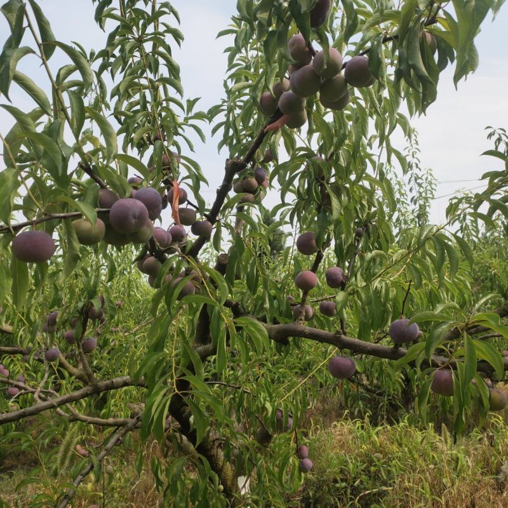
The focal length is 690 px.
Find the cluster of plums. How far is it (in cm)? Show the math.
Position in the image: (251, 185)
Edges: (240, 198), (266, 171)
Apparent size = sqrt((266 - 240)^2 + (198 - 171)^2) = 37 px
Physical size: about 9.1 cm
Distance = focal length * physical size / apparent size = 690 * 9.1 / 37 = 169.7 cm
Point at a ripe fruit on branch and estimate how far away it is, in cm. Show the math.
Position in the image: (33, 246)
Edges: (11, 246), (56, 247)
Apparent size = sqrt((56 - 11)^2 + (247 - 246)^2) = 45 px
Physical size: about 5.4 cm
Distance = focal length * physical size / apparent size = 690 * 5.4 / 45 = 82.8 cm
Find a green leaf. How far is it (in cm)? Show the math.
Position in the image: (19, 282)
Edges: (14, 256), (20, 307)
Apparent size = sqrt((20 - 14)^2 + (307 - 256)^2) = 51 px
Physical size: about 6.7 cm
Distance = focal length * physical size / apparent size = 690 * 6.7 / 51 = 90.6 cm
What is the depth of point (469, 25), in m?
0.81
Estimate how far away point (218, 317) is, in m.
1.14
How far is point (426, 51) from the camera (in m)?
0.92
